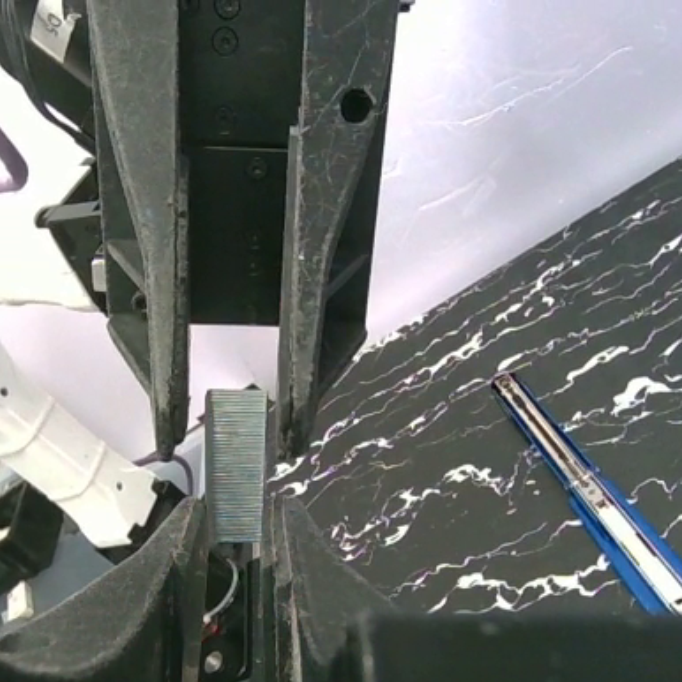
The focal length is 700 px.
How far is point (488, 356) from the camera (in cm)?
66.6
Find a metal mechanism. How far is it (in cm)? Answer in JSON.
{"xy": [658, 578], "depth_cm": 41.7}
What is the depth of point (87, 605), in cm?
8.5
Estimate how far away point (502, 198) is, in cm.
74.2
